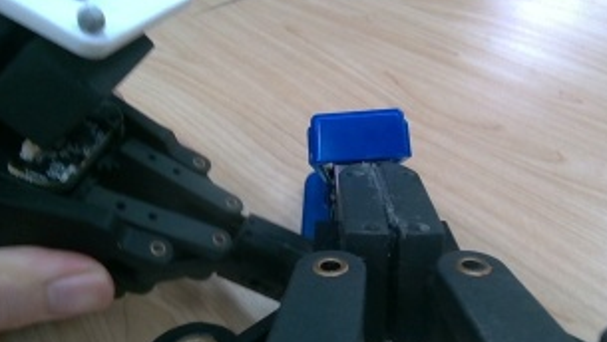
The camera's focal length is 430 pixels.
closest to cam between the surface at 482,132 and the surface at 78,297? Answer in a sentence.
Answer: The surface at 78,297 is closer.
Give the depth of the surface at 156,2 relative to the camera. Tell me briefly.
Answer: Close to 12.4 cm.
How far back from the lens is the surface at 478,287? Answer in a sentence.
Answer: The camera is 6.2 cm from the surface at 478,287.
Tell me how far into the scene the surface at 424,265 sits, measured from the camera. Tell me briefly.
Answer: Close to 7.4 cm.
